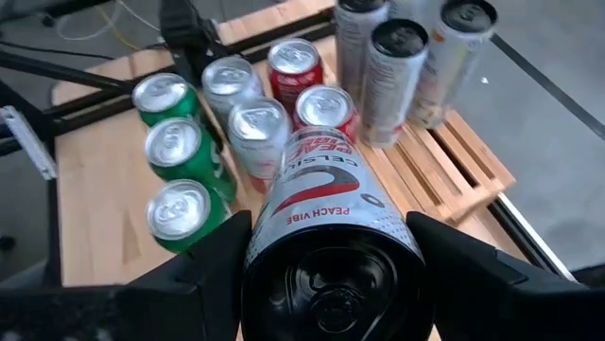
Prompt: Quick one: gripper-relative move to the can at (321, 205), all three components?
Response: Left by 0.7 cm / up by 1.6 cm / back by 1.8 cm.

